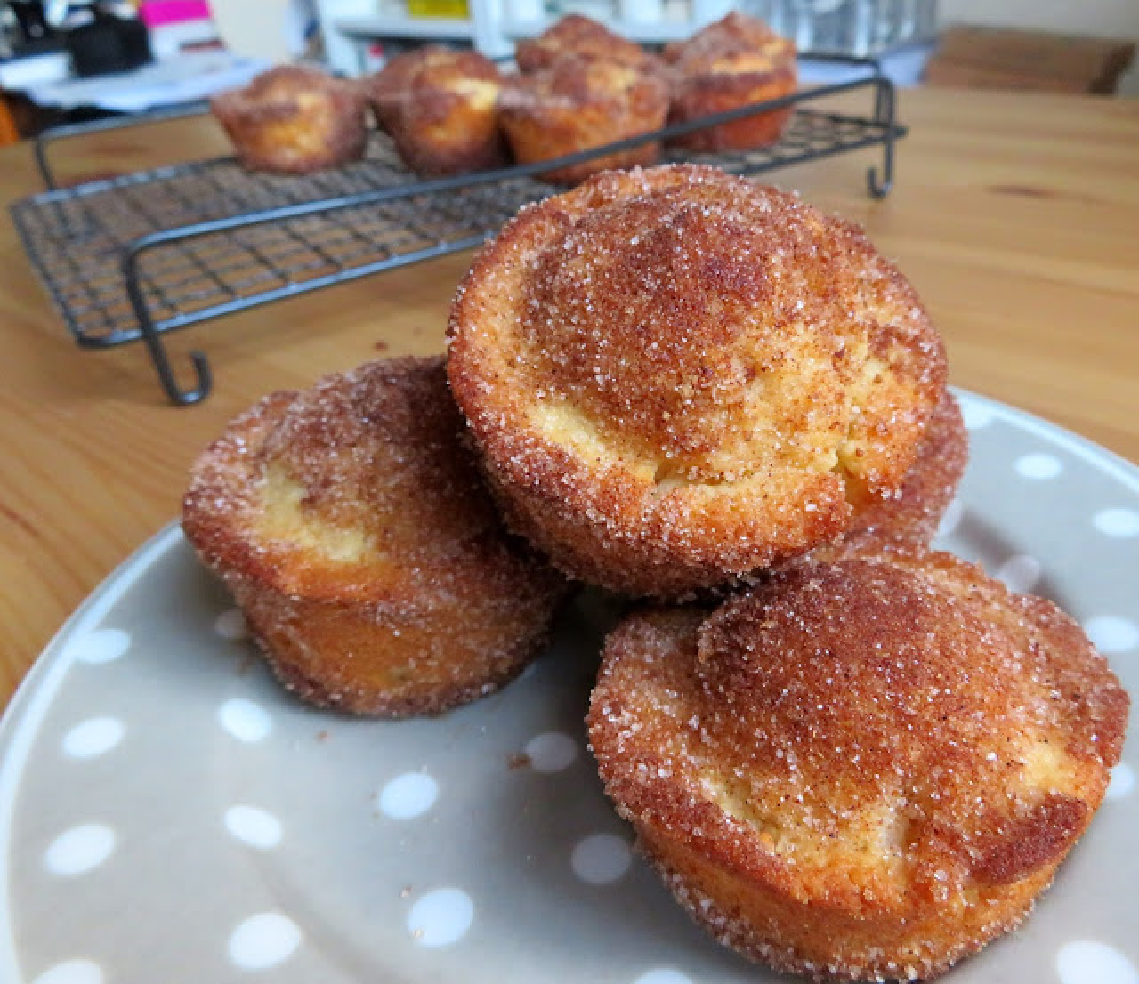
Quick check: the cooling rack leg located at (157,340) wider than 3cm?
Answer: No.
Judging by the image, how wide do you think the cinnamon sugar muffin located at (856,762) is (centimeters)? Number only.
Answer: 7.2
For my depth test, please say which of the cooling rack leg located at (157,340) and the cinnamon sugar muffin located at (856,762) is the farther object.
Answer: cooling rack leg
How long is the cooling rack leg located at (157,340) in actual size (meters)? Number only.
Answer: 0.040
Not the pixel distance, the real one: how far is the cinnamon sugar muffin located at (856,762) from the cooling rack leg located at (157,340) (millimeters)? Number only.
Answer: 216
